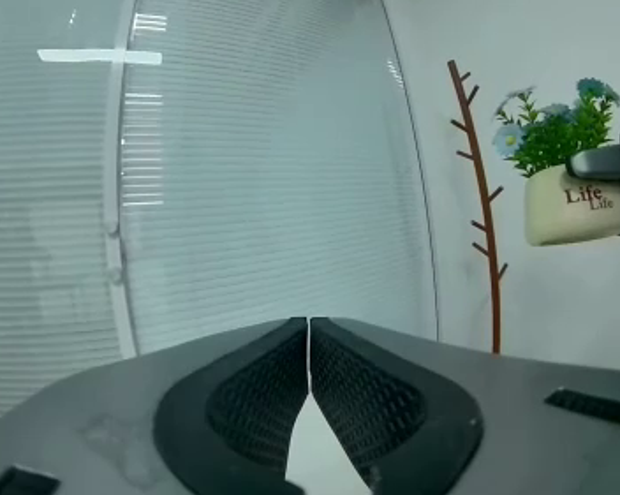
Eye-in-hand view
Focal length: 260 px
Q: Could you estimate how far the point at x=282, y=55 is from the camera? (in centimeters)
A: around 65.6 cm
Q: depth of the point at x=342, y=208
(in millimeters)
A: around 798 mm
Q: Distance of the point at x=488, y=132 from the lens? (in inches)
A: around 35.9 in
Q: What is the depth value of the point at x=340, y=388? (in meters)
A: around 0.095 m
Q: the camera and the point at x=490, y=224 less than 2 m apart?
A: yes
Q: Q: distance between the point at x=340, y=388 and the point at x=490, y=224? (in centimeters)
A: around 101.1 cm
